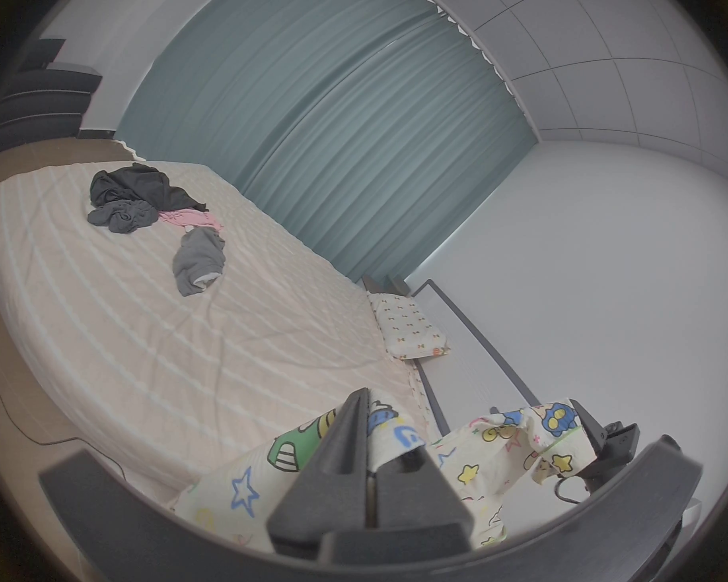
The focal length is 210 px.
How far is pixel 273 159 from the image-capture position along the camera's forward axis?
53.73 inches

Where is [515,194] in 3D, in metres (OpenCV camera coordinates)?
(1.362, -0.867, 1.474)

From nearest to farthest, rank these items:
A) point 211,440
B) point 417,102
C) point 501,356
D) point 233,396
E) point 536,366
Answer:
point 211,440 → point 233,396 → point 536,366 → point 501,356 → point 417,102

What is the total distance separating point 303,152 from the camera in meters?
1.383

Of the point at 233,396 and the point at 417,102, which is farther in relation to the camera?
the point at 417,102

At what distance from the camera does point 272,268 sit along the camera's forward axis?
895 millimetres

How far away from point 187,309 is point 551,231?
1.855 meters

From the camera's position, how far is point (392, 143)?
144.2cm

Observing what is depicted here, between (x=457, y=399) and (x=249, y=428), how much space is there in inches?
38.55

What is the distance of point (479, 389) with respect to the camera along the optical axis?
889mm

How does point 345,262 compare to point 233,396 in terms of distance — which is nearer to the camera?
point 233,396

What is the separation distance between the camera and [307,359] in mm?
643

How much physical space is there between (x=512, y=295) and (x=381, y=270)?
4.008 ft

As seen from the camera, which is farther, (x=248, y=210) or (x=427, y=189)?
(x=427, y=189)

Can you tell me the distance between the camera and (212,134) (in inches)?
45.27

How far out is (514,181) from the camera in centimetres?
155.3

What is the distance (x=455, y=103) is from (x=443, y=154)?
51.2cm

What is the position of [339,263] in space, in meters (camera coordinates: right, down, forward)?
(-0.225, -0.257, 1.905)

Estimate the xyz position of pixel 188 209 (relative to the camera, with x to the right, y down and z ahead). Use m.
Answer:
(-0.670, -0.304, 0.603)

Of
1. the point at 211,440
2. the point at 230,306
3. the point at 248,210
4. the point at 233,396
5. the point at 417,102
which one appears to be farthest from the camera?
the point at 417,102

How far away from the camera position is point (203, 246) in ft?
1.740

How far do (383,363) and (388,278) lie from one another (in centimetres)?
119.7

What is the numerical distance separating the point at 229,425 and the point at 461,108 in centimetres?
241.8
